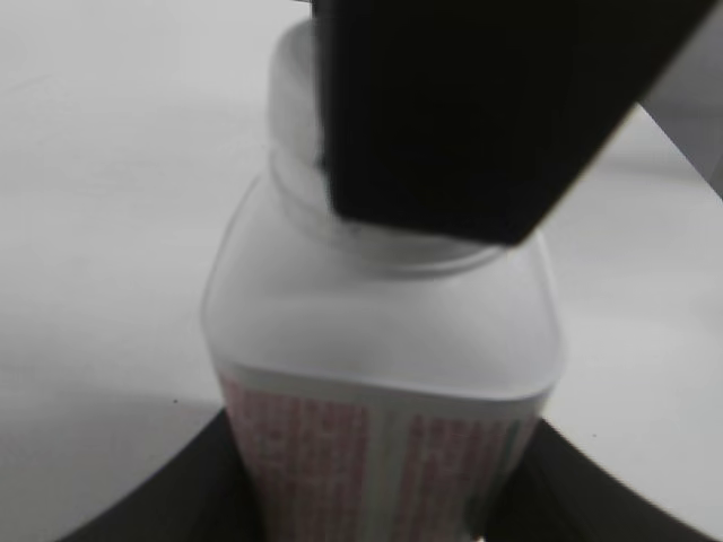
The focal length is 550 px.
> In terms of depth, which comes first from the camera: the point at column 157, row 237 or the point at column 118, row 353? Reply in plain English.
The point at column 118, row 353, it seems.
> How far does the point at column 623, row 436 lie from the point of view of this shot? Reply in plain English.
It's about 18.0 centimetres away.
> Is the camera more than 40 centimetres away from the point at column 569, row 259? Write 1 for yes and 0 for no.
0
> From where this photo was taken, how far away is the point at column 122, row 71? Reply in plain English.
33.9 centimetres or so.
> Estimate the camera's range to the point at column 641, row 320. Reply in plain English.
That's 22.6 centimetres.
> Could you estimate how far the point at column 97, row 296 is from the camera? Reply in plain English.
About 20.2 centimetres from the camera.
